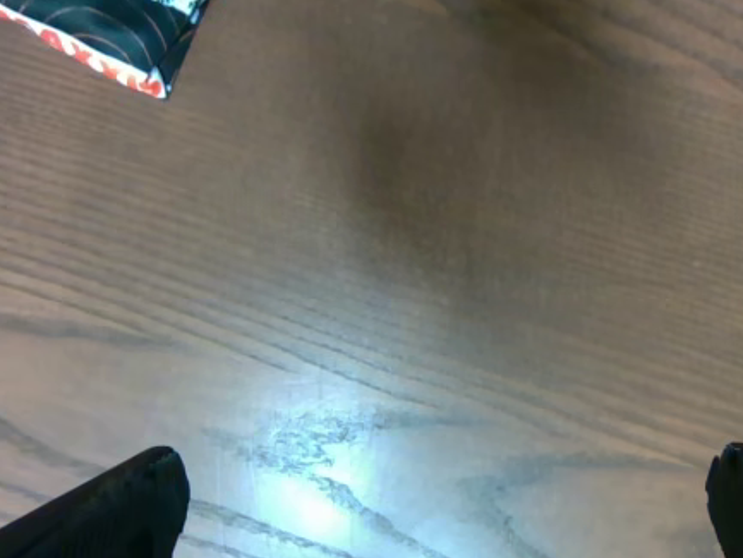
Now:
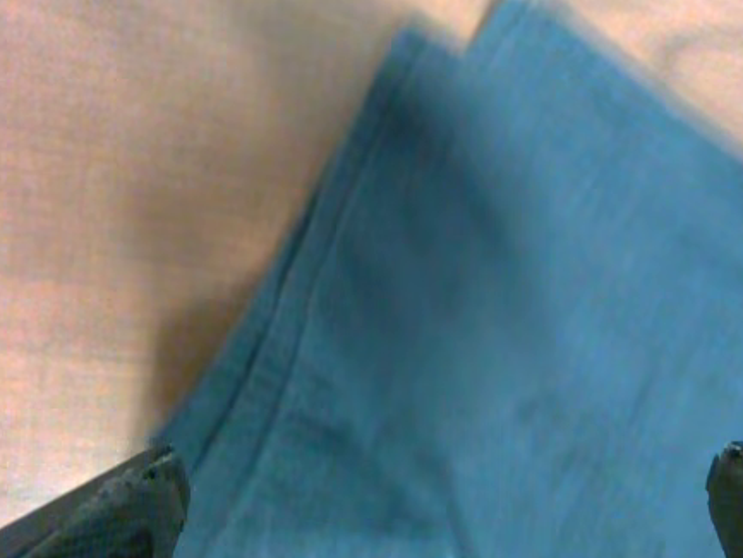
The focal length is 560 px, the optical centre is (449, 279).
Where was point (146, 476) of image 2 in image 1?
on the gripper
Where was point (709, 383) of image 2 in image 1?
out of view
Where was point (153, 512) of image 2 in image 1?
on the gripper
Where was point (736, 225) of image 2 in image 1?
out of view
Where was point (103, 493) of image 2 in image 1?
on the gripper
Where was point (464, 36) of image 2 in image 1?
out of view
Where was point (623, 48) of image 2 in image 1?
out of view
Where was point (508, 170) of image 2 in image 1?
out of view
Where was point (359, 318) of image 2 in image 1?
out of view
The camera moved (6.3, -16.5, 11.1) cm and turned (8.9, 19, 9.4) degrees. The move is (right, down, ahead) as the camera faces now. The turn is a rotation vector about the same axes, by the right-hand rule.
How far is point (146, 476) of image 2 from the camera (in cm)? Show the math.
Same point in image 1: it moves with the camera, so can't triangulate
Depth by eye ≈ 8.4 cm
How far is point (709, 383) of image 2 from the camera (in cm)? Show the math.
Same point in image 1: out of view, so can't triangulate
Depth by eye ≈ 28.1 cm
